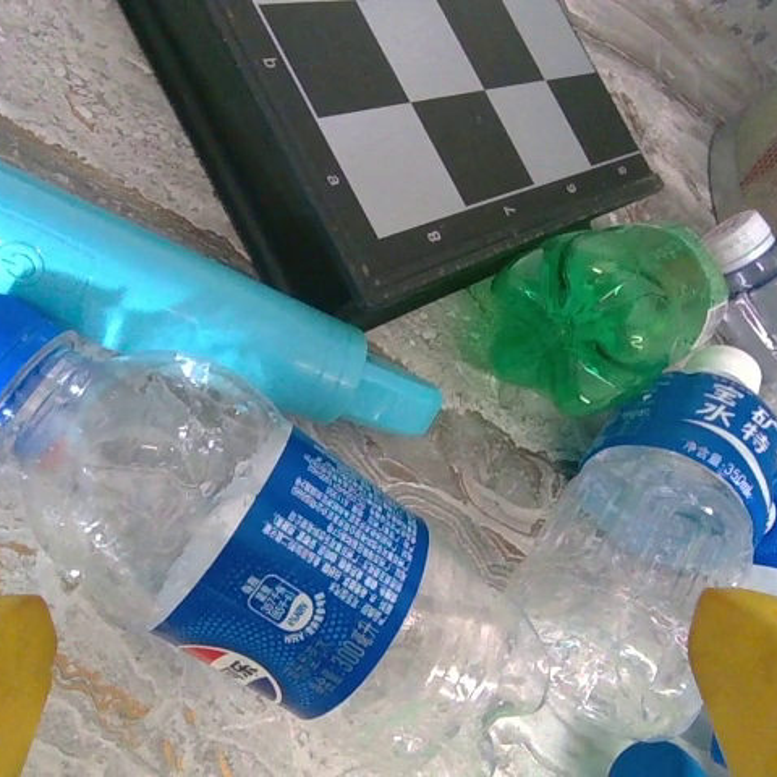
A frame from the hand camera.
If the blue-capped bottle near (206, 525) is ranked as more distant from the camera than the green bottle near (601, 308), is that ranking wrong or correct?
Wrong.
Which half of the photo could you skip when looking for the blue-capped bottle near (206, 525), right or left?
Right.
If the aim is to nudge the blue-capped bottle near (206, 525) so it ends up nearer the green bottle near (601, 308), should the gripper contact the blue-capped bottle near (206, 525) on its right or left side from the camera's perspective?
Left.
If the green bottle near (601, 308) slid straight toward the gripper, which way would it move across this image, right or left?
Left.
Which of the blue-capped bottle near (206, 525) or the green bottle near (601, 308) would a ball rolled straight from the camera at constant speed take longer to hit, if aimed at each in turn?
The green bottle.
